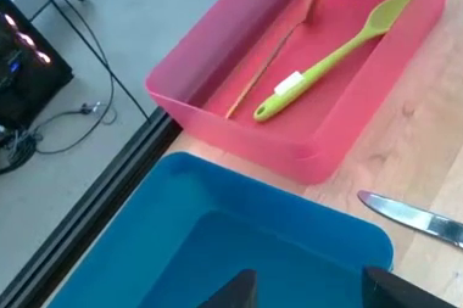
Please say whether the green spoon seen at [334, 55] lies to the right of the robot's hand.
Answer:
yes
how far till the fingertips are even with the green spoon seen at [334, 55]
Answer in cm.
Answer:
Approx. 30.1 centimeters.
